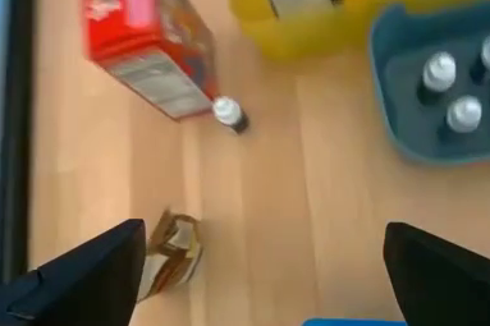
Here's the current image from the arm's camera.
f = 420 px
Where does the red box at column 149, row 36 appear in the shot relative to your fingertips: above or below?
The red box at column 149, row 36 appears above the fingertips in the shot.
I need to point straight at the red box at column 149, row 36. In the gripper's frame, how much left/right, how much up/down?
The sideways and vertical offset from the gripper's axis to the red box at column 149, row 36 is 5.1 centimeters left and 4.5 centimeters up.
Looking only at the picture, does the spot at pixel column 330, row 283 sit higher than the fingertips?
No.
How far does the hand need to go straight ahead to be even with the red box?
Around 13.5 centimeters to go.
